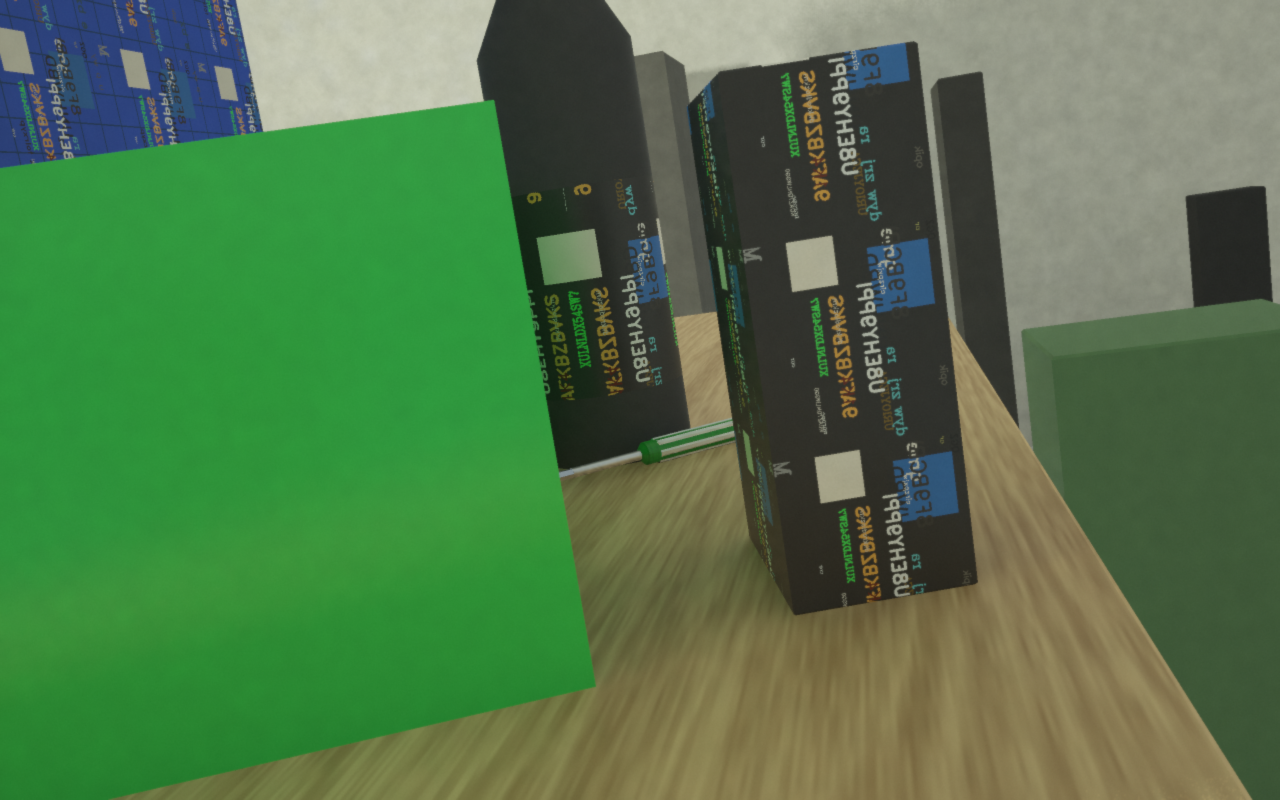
Measured in 3D, the distance from the box @ (835, 325) to the surface at (647, 796) is 0.15 m.
Measured from the camera, the surface at (866, 249) is 0.34 m away.
From the viewpoint of this photo, the screwdriver @ (664, 448) is 0.60 m away.
The estimated distance from the surface at (1018, 10) to the screwdriver @ (664, 448) is 3.58 m.
Between the surface at (643, 69) and the box @ (835, 325), the lens is nearest to the box @ (835, 325).
The direct distance between the surface at (1132, 427) and the surface at (948, 206) works out to 1.01 m.
